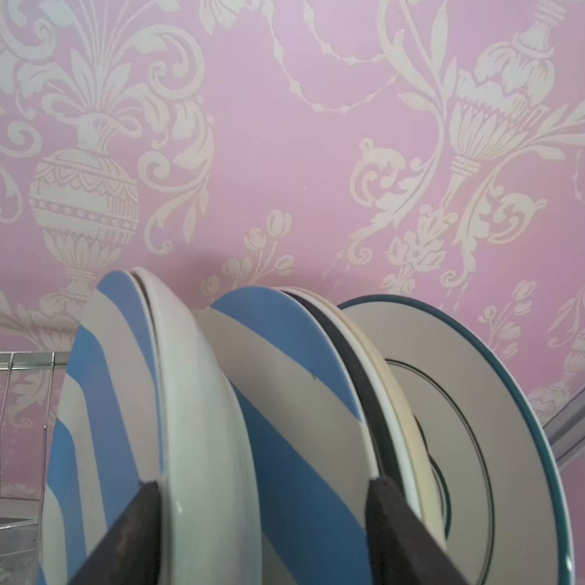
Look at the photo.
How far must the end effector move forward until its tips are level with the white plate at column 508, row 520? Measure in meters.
0.042
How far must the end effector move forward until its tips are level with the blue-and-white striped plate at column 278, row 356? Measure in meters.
0.076
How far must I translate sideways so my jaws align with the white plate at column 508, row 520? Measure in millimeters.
104 to the right
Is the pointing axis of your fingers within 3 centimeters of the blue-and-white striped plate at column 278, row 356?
Yes.
